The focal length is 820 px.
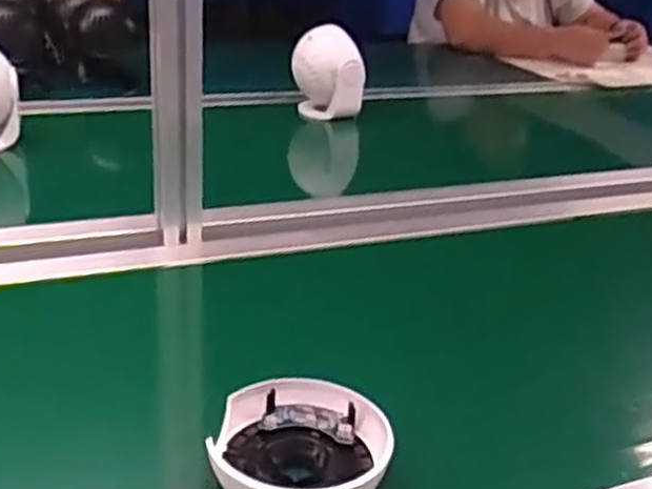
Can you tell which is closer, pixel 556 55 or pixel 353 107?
pixel 353 107

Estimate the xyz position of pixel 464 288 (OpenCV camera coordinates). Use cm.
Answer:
(15.7, 5.1, 92.6)

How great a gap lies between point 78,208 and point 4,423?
1.486ft

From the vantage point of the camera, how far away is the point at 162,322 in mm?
920

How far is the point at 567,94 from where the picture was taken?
5.114 feet

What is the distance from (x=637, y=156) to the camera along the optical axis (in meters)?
1.455

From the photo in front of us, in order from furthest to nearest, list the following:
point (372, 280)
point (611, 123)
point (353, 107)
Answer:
point (611, 123) → point (353, 107) → point (372, 280)

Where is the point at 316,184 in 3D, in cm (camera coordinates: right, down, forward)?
(-1.6, -9.7, 133.8)

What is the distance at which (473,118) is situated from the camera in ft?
7.080

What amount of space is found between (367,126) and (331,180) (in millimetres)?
833

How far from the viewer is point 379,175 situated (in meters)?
2.172

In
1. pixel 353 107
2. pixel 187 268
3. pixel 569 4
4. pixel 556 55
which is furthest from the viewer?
pixel 569 4

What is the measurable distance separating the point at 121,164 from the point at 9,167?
0.316 m

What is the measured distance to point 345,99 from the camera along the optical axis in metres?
1.282

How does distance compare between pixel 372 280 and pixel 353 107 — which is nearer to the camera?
pixel 372 280

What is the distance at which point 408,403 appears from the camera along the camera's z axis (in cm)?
91.7

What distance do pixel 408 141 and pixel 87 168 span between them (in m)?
1.000

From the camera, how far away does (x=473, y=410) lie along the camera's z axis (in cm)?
88.4

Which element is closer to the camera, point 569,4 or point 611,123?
point 611,123

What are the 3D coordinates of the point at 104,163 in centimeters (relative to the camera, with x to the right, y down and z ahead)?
(-37.0, -13.4, 137.8)

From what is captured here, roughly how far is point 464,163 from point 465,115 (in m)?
0.136

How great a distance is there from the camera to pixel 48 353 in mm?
1026

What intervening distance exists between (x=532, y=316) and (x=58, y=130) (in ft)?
2.720
